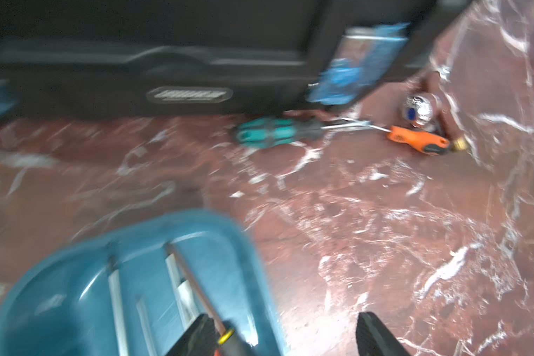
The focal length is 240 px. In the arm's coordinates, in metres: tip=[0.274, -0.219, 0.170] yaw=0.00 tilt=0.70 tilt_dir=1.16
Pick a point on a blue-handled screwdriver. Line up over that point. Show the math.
Blue-handled screwdriver: at (268, 132)
Where the gripper would land: (238, 267)
Error right in the picture ≈ 0.023 m
Error up in the picture ≈ 0.127 m
Picture right, in the arm's axes = (cos(yaw), sin(yaw)) = (cos(0.00), sin(0.00)) = (1.000, 0.000)
Picture up, in the arm's axes = (-sin(yaw), cos(yaw)) = (0.000, 1.000)
Move = error right × picture right + error up × picture up = 0.023 × (1.000, 0.000) + 0.127 × (0.000, 1.000) = (0.023, 0.127) m
New position = tip + move = (0.274, -0.219) + (0.023, 0.127) = (0.297, -0.092) m
Distance to move = √(0.023² + 0.127²) = 0.129 m
Already lined up (within 0.02 m)? 0.129 ≥ 0.02, so no
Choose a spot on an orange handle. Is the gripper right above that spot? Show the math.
Orange handle: at (427, 142)
Where the gripper would land: (238, 267)
Error right in the picture ≈ 0.234 m
Error up in the picture ≈ 0.139 m
Picture right, in the arm's axes = (cos(yaw), sin(yaw)) = (cos(0.00), sin(0.00)) = (1.000, 0.000)
Picture up, in the arm's axes = (-sin(yaw), cos(yaw)) = (0.000, 1.000)
Move = error right × picture right + error up × picture up = 0.234 × (1.000, 0.000) + 0.139 × (0.000, 1.000) = (0.234, 0.139) m
New position = tip + move = (0.274, -0.219) + (0.234, 0.139) = (0.508, -0.080) m
Distance to move = √(0.234² + 0.139²) = 0.272 m
Lined up (within 0.02 m)? 0.272 ≥ 0.02, so no
